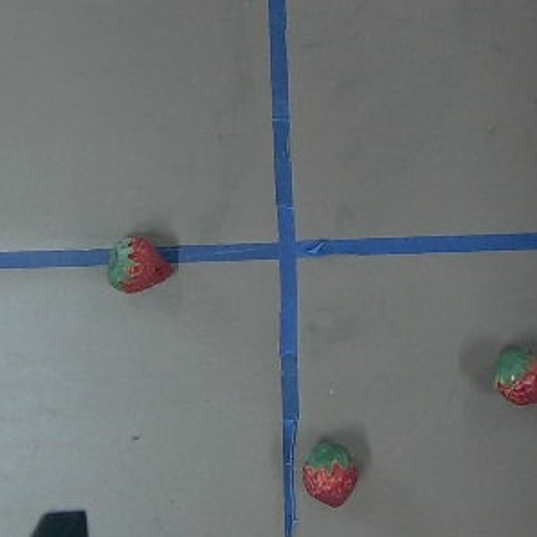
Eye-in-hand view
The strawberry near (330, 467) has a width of 30 millimetres.
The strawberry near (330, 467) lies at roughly 476 millimetres from the camera.
